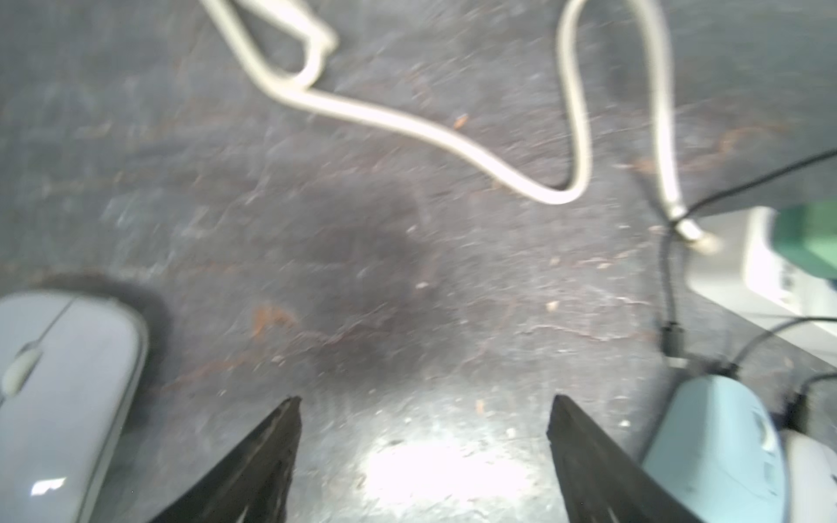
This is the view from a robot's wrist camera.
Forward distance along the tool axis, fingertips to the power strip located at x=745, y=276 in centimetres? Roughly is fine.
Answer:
7 cm.
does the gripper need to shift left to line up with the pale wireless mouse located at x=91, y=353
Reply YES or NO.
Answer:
YES.
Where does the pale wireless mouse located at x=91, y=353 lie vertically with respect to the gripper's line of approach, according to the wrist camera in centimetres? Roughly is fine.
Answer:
Up by 1 cm.
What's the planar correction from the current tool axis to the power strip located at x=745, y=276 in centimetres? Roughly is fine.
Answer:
Right by 18 cm / up by 1 cm.
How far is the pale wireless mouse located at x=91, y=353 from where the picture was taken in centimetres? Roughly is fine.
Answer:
11 cm.
